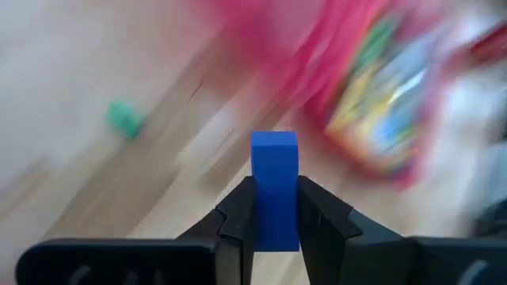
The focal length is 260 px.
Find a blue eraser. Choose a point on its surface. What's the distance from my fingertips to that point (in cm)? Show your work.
Where the fingertips would meet: at (278, 189), depth ≈ 11.0 cm
Blue eraser: at (275, 159), depth ≈ 9.7 cm
Forward = object depth − fingertip depth = 9.7 − 11.0 = -1.3 cm
Right of the fingertips ≈ -0.2 cm
Down from the fingertips ≈ -1.3 cm
Total distance = √(forward² + right² + down²) = √((-1.3)² + (-0.2)² + (-1.3)²) = 1.8 cm
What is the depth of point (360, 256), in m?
0.056
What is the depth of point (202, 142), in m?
0.197
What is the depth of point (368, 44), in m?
0.285
